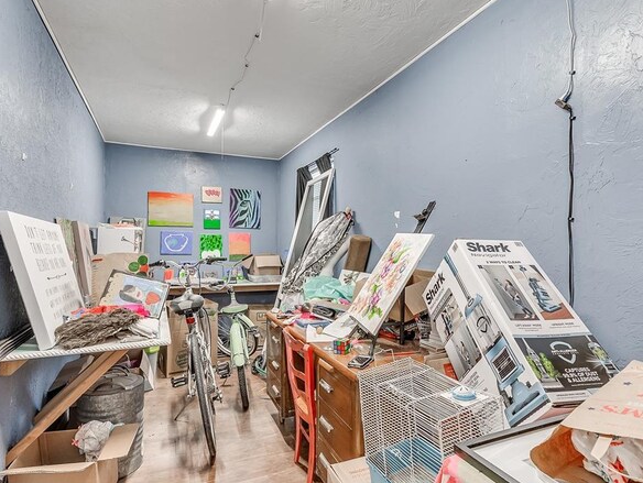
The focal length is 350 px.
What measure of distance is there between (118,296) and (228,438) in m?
1.28

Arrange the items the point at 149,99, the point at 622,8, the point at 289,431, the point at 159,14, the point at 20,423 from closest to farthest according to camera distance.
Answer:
1. the point at 622,8
2. the point at 20,423
3. the point at 159,14
4. the point at 289,431
5. the point at 149,99

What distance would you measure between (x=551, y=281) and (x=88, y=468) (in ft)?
7.41

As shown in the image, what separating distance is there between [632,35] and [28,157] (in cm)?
279

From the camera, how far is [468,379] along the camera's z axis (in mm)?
1383

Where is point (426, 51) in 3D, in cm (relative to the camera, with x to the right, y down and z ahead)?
(73, -132, 239)

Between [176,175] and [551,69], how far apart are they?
4576 millimetres

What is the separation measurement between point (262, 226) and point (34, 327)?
162 inches

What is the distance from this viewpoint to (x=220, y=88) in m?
2.99

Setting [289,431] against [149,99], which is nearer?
[289,431]

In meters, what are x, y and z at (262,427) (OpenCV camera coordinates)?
(-0.45, 1.42, 2.66)

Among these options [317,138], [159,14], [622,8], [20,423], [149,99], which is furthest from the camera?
[317,138]

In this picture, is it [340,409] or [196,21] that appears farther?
[196,21]

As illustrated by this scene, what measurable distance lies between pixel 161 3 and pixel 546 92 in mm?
2092

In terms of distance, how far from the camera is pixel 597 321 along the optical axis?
147 centimetres

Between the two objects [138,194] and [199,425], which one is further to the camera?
[138,194]

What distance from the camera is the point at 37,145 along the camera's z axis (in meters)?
1.92

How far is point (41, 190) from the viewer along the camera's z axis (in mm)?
1980

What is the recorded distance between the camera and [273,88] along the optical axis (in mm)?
3001

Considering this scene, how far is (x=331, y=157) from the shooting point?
12.3ft

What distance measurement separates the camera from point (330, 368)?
1758 mm

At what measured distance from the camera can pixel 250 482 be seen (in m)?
2.03

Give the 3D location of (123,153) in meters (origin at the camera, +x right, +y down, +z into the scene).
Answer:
(-2.70, -1.20, 4.67)
